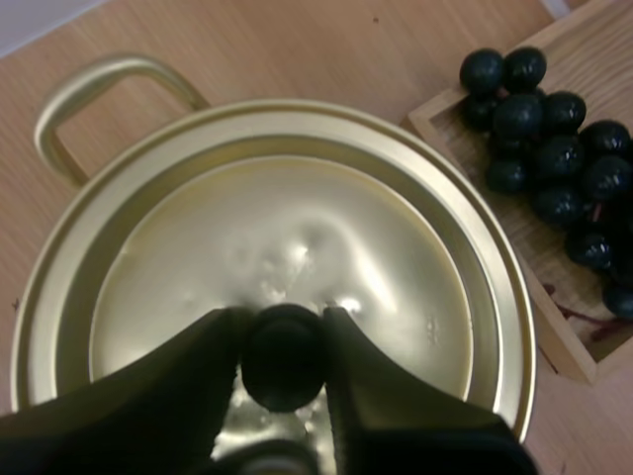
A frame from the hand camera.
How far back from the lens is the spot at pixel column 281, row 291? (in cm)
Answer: 12.9 centimeters
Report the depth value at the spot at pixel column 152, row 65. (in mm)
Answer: 119 millimeters
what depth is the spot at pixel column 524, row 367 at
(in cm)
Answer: 13.2 centimeters
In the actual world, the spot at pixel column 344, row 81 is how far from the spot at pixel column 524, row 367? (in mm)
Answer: 167 millimeters
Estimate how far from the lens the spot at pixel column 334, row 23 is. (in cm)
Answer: 21.9 centimeters
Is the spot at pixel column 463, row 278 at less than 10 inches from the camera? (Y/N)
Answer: Y
